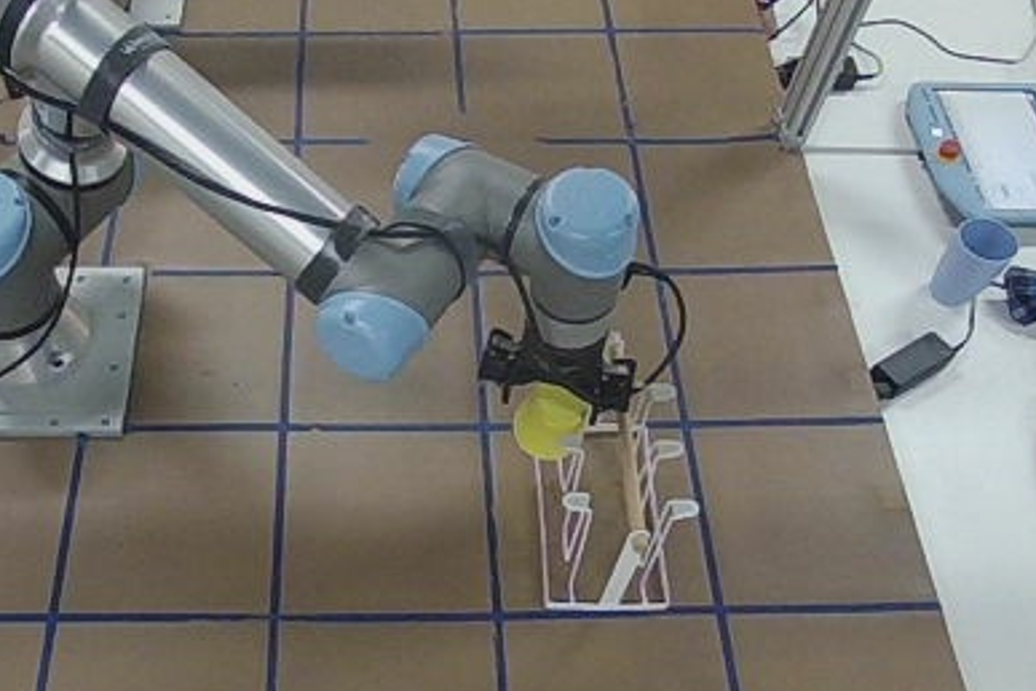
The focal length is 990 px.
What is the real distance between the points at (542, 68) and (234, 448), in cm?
79.1
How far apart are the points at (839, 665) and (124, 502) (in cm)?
79.6
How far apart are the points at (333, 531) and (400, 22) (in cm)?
89.6
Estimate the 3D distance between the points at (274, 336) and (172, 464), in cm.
21.7
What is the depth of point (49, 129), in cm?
100.4
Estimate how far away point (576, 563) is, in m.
1.095
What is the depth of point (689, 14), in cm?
155.6
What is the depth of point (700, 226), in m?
1.338
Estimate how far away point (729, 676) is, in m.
1.026
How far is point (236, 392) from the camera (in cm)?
120.6
